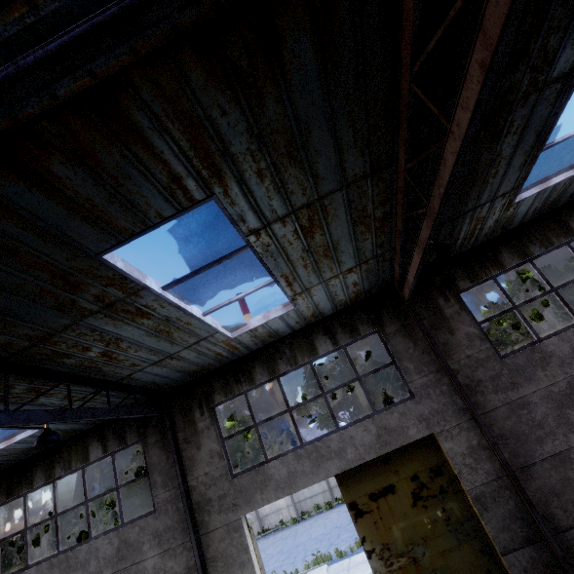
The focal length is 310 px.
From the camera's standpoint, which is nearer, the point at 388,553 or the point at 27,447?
the point at 388,553

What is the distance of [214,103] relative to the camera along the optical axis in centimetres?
349

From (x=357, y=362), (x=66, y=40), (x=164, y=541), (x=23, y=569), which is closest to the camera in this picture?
(x=66, y=40)

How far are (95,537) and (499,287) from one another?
13712 millimetres

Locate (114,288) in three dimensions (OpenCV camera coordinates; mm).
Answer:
(-2919, 32, 5366)

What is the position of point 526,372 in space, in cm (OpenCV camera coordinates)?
(611, 218, 776)

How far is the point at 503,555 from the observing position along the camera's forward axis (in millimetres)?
6753

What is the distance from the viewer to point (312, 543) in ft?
54.2

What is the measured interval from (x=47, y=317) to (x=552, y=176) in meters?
11.4

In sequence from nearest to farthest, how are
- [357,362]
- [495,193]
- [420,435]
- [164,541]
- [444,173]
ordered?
[444,173]
[495,193]
[420,435]
[164,541]
[357,362]

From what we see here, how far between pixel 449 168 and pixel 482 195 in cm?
403

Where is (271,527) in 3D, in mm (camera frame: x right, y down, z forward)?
(-1131, 17626, 22696)

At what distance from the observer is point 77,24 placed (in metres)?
2.63

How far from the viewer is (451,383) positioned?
8108mm

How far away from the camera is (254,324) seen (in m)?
8.38

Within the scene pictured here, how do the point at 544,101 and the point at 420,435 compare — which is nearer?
the point at 544,101

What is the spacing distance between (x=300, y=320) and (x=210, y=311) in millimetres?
2950

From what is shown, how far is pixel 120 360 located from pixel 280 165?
5.93m

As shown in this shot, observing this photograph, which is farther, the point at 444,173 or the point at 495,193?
the point at 495,193

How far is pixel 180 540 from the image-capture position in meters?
8.53

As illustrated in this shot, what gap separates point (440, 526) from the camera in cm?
737

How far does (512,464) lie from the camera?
23.7 ft

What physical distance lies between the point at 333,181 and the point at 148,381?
7.52 metres
